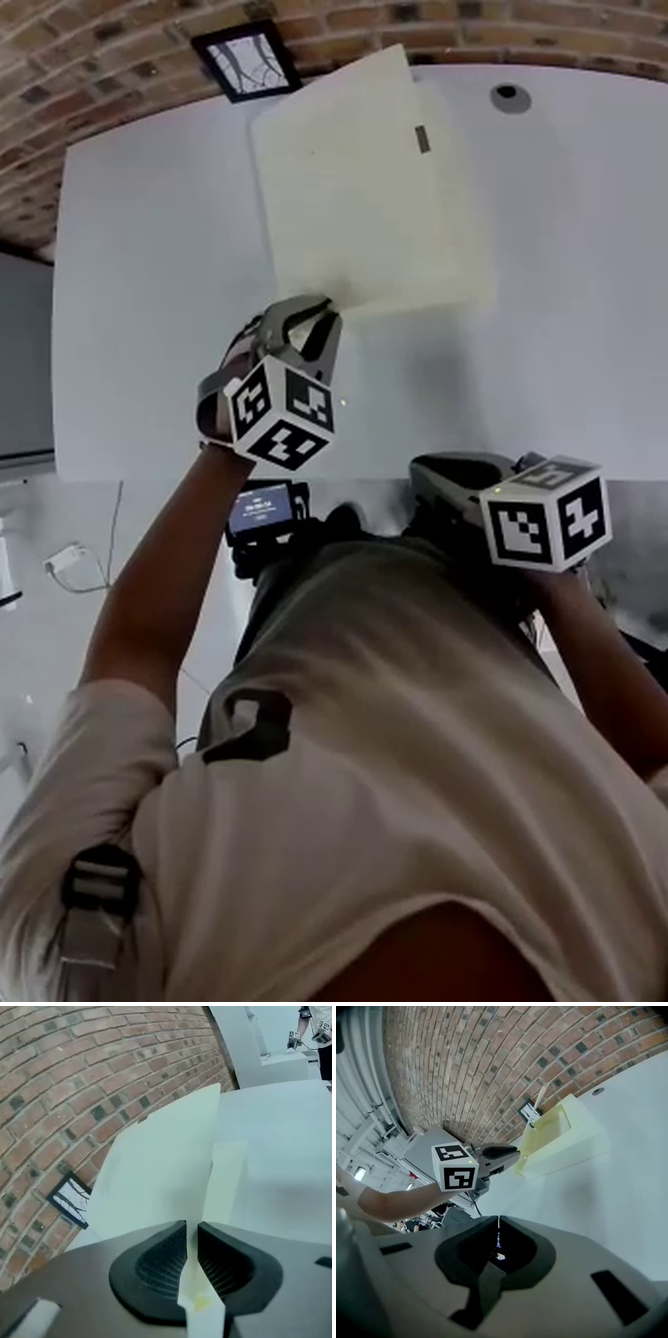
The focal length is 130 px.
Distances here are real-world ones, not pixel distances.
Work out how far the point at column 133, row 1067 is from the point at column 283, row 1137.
About 570 mm

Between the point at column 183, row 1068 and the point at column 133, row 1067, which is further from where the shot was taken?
The point at column 183, row 1068

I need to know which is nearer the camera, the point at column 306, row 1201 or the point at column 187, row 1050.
The point at column 306, row 1201

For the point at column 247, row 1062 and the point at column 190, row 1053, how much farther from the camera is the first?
About 125 mm

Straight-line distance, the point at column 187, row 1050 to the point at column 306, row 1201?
About 893 mm

